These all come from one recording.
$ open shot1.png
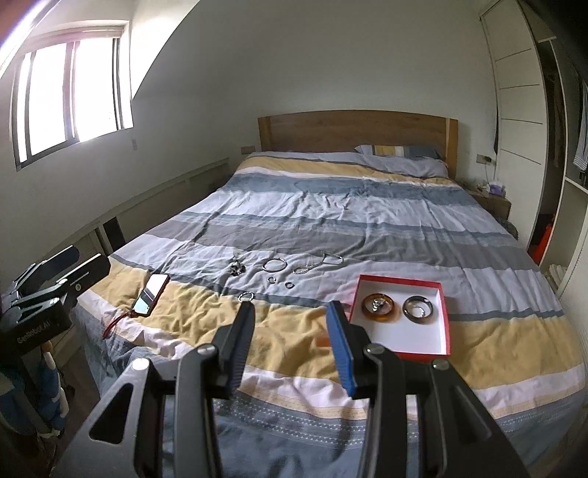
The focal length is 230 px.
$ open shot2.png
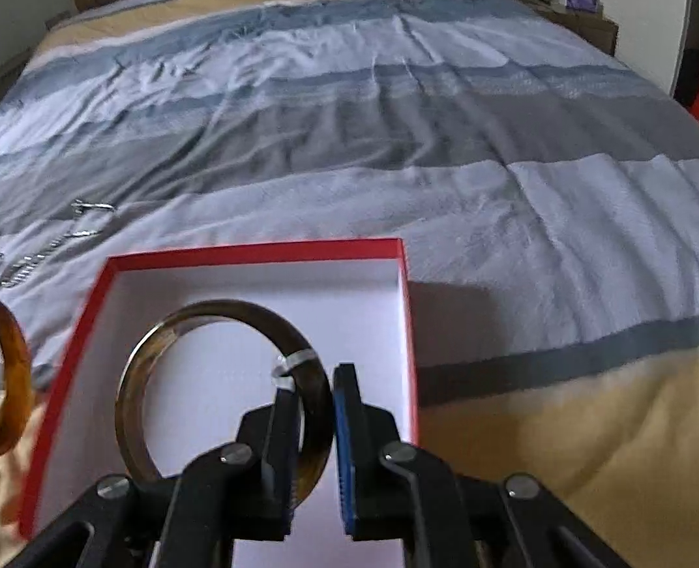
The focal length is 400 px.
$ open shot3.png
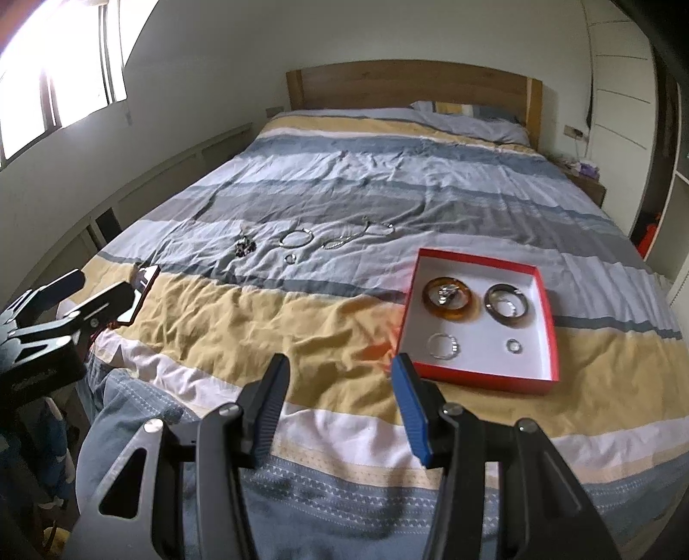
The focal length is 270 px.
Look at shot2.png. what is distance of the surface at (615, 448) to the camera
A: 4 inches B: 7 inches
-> B
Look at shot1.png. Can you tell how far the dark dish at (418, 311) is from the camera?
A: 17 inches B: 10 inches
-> A
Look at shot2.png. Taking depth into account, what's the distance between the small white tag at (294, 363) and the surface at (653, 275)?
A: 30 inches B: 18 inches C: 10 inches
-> C
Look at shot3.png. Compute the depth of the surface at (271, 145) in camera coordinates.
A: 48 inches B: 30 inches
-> A
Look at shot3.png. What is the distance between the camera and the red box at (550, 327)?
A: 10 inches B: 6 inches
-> A
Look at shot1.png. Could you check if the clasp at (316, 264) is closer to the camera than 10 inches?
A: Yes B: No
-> B
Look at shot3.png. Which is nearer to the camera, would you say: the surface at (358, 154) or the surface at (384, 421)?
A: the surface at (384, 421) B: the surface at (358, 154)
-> A
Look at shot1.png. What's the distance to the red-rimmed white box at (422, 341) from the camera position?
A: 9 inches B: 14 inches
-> B
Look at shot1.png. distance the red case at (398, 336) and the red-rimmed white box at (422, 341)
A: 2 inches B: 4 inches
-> A
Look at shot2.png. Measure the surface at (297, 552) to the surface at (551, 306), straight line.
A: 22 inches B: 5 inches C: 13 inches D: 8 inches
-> D
